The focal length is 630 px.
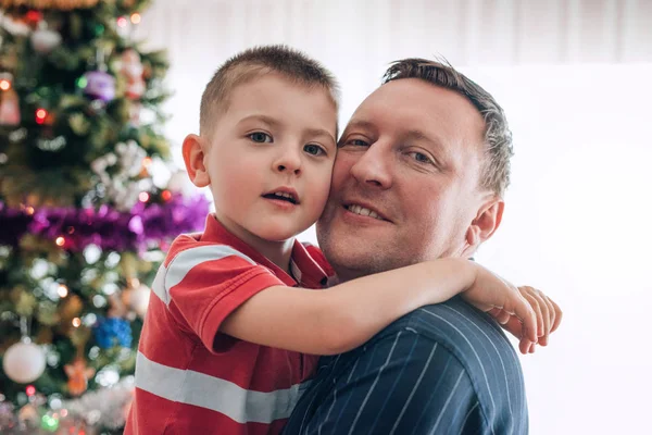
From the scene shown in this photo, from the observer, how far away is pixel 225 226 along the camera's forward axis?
1.29 m

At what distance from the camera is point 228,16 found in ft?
13.6

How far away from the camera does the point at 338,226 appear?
136cm

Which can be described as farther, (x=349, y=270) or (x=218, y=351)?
(x=349, y=270)

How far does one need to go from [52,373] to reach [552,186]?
9.27 feet

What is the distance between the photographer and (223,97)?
4.31 feet

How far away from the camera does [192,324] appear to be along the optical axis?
3.47 ft

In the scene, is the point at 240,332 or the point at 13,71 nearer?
the point at 240,332

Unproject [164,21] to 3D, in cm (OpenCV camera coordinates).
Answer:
(-109, -132, 425)

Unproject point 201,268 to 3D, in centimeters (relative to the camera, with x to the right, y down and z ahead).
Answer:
(-22, 9, 109)

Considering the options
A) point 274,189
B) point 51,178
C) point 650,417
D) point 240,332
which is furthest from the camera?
point 650,417

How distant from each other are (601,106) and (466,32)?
89 cm

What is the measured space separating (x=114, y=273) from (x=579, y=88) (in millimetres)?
2742

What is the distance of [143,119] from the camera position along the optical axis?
161 inches

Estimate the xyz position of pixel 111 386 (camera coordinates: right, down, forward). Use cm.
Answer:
(-97, 76, 285)

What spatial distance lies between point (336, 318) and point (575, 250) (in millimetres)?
3029

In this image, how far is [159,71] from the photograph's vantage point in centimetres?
302

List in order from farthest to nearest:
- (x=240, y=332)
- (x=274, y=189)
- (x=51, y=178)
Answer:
(x=51, y=178) > (x=274, y=189) > (x=240, y=332)

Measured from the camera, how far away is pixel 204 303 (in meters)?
1.04

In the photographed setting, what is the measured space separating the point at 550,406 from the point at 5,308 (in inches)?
115

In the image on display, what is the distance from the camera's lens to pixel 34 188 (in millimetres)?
2611

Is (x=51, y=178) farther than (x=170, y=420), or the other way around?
(x=51, y=178)

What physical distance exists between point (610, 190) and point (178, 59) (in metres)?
2.85
